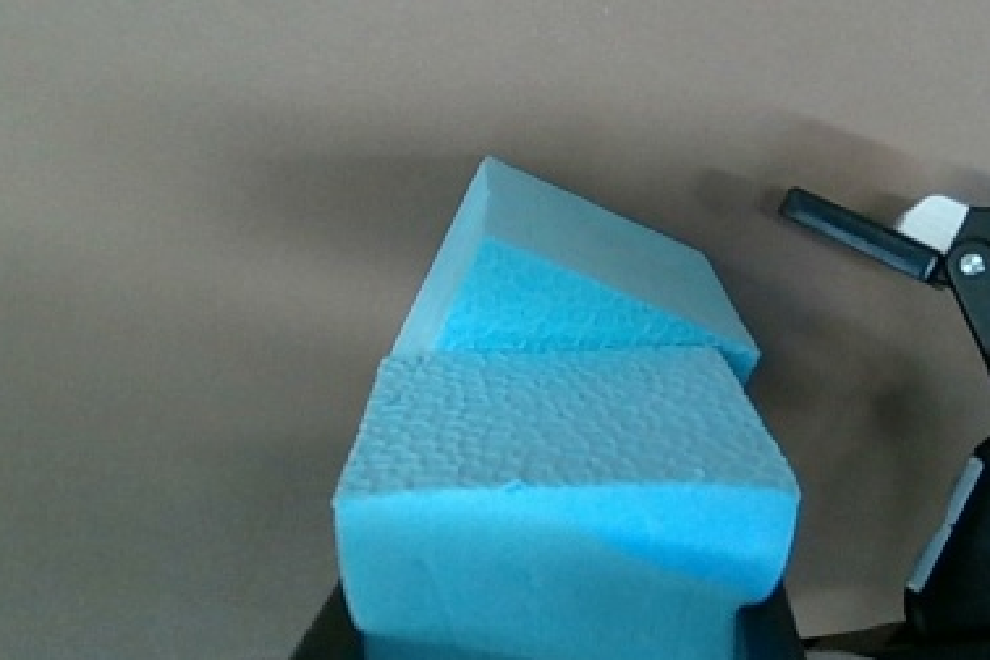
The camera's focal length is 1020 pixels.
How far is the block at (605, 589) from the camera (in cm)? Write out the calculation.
Actual size ≈ 5.3 cm
Opposite edges: (347, 593), (774, 588)
Size in the image = √((774 - 347)² + (593 - 588)²) = 427 px
Depth = focal length × actual size / size in the image = 1020 × 5.3 / 427 = 12.7 cm
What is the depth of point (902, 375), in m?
0.268
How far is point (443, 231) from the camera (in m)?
0.239
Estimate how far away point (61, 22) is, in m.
0.213
